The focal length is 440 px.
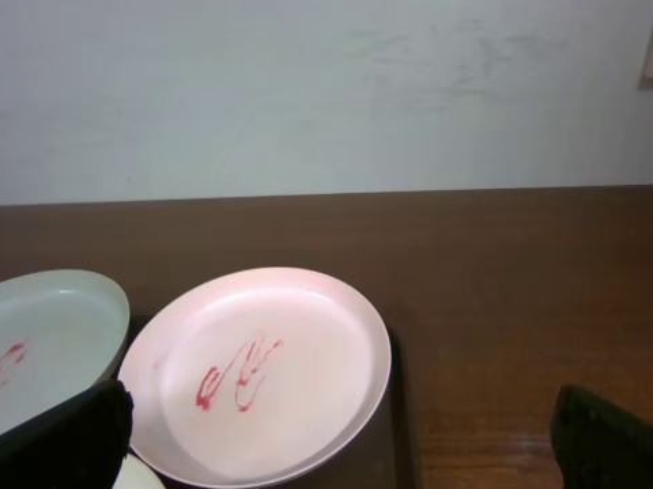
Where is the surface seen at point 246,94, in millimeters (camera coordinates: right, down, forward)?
(-105, -199, 586)

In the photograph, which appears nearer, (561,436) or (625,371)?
(561,436)

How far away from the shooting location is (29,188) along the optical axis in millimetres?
673

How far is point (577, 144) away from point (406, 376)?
0.451 metres

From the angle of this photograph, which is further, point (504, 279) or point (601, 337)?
point (504, 279)

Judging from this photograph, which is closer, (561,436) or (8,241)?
(561,436)

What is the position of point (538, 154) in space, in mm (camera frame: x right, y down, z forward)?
(292, -125, 599)

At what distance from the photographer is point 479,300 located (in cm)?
40.2

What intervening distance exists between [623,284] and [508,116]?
27.3 cm

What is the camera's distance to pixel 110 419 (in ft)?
0.292

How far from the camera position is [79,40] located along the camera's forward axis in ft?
1.856

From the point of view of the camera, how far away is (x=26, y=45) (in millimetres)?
572

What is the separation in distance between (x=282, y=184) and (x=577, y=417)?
58.5 centimetres

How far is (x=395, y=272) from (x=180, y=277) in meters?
0.226

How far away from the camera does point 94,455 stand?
8.3 centimetres

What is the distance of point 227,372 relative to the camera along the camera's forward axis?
0.323 m

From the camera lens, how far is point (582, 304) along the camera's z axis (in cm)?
38.5

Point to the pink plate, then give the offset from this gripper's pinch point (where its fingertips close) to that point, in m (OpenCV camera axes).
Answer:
(260,374), offset (-0.050, 0.059, 0.226)
